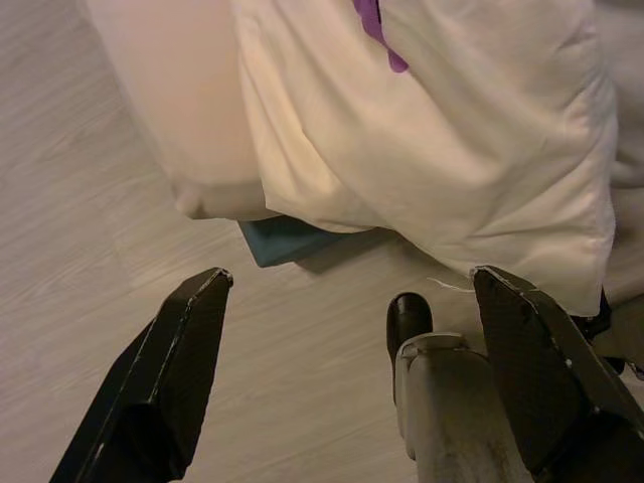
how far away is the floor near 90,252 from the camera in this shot 80.6 centimeters
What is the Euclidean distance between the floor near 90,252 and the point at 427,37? 85.1 centimeters
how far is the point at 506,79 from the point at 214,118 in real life 24.4 centimeters
